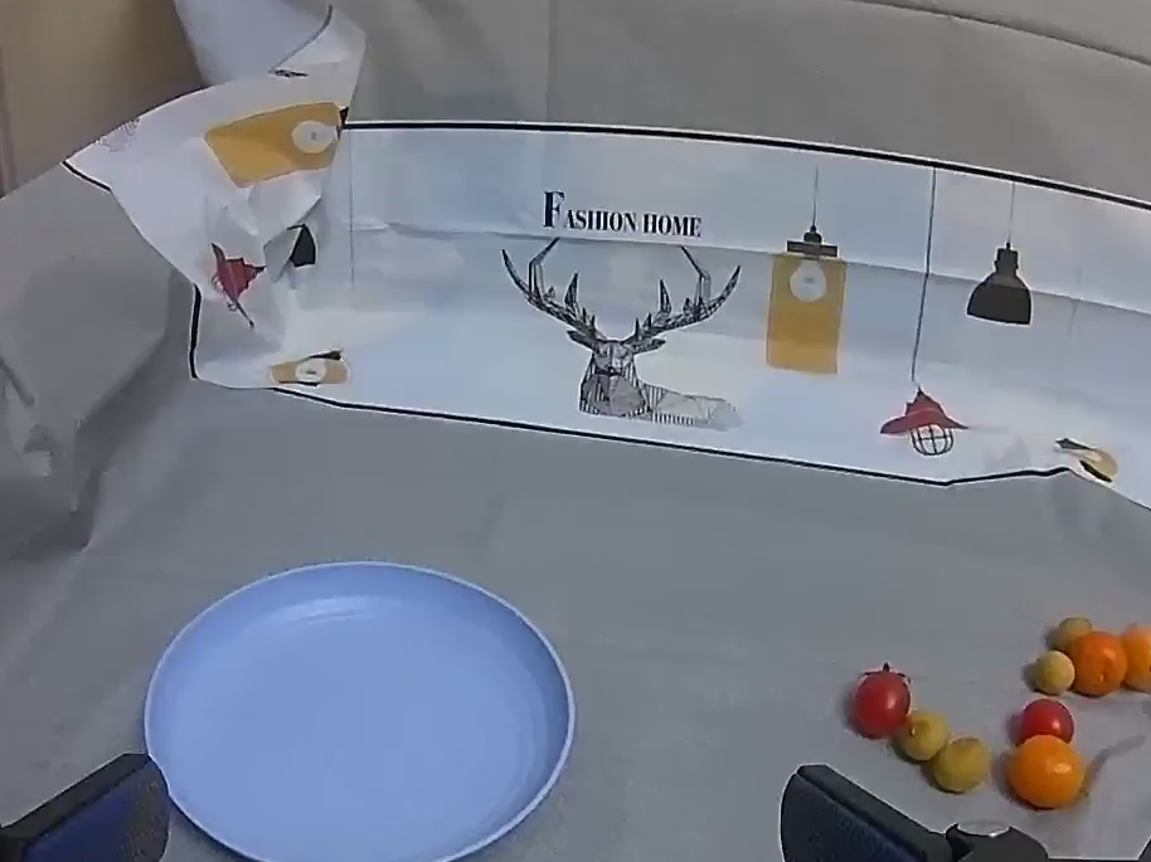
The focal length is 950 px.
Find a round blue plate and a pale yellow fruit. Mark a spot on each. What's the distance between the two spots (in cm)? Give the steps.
Round blue plate: pixel (341, 721), depth: about 43.0 cm
Pale yellow fruit: pixel (922, 733), depth: about 41.4 cm
Difference across the image: about 27.8 cm
Depth difference = 43.0 - 41.4 = 1.6 cm
Total distance = sqrt(difference across the image^2 + depth difference^2) = sqrt(27.8^2 + 1.6^2) = 27.8 cm
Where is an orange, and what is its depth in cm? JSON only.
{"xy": [1048, 772], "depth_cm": 38.3}
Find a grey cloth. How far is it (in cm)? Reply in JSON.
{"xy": [54, 500], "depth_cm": 49.0}
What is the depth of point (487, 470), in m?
0.613
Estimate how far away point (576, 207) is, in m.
0.710
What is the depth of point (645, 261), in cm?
71.9
